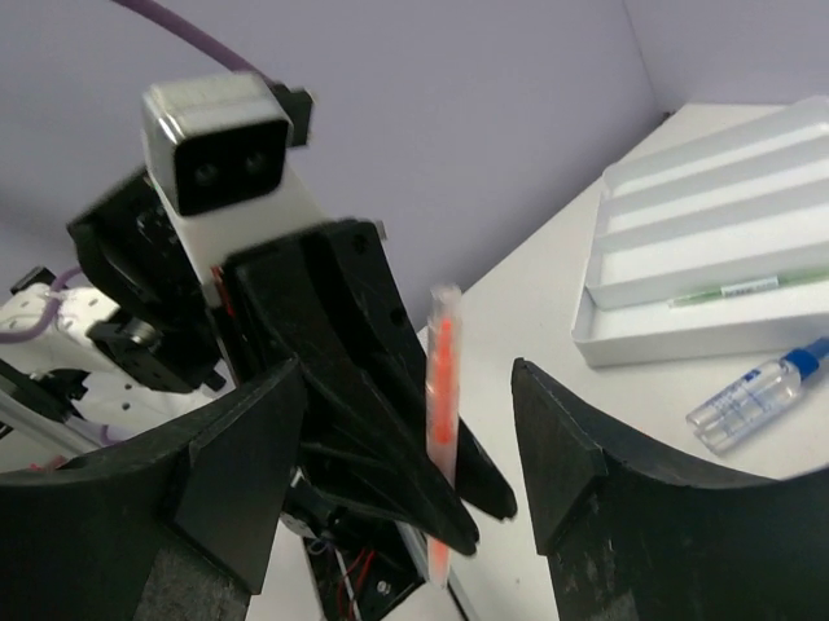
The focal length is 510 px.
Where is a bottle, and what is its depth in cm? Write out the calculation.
Location: (767, 391)
Opposite edges: (751, 371), (780, 413)
Size in pixels = √((780 - 751)² + (413 - 371)²) = 51 px
Physical size ≈ 4.0 cm
Distance = focal length · physical size / size in pixels = 510 · 4.0 / 51 = 40.0 cm
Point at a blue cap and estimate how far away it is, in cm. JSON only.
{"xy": [807, 356], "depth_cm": 39.8}
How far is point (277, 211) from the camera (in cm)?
20.1
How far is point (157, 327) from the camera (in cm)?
27.4
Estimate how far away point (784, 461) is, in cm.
37.8
